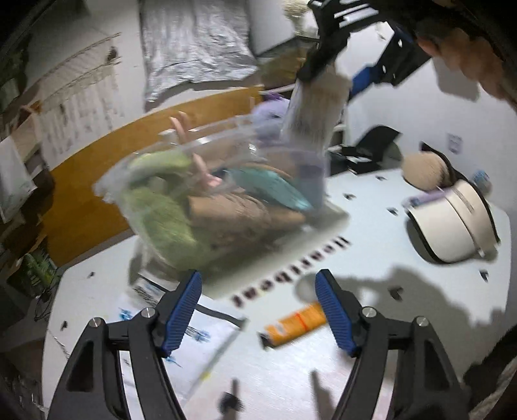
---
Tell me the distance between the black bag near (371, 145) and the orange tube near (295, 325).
about 638 mm
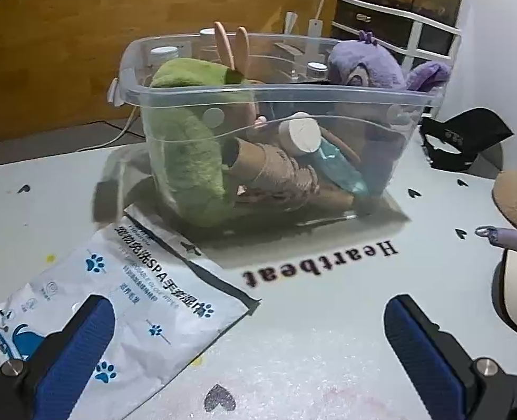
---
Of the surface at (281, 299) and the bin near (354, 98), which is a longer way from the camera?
the surface at (281, 299)
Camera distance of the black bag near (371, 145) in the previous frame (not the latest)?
about 572 mm
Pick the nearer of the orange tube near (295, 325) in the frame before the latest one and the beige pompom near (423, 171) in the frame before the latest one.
the orange tube
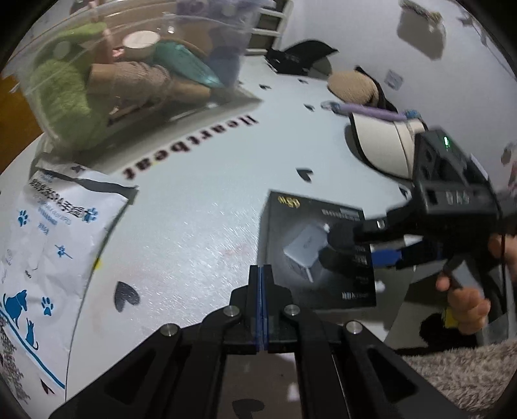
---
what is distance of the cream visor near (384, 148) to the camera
about 274 mm
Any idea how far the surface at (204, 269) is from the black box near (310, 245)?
about 95 mm
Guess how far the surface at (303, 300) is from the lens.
about 130 mm
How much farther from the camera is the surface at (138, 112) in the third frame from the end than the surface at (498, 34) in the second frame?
226 mm
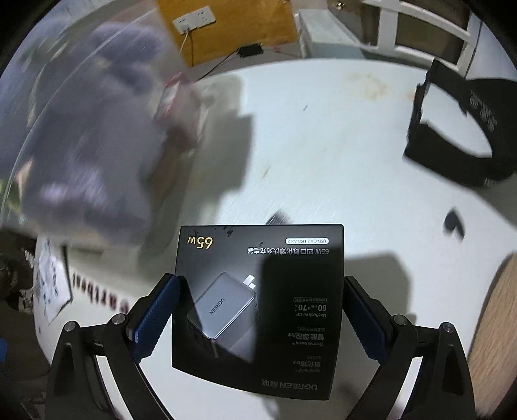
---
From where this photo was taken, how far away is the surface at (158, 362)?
about 151 mm
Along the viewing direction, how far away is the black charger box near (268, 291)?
about 92 mm
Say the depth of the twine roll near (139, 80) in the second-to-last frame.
about 164 mm
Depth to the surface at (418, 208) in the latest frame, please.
about 131 mm
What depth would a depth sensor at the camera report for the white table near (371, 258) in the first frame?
about 277 mm
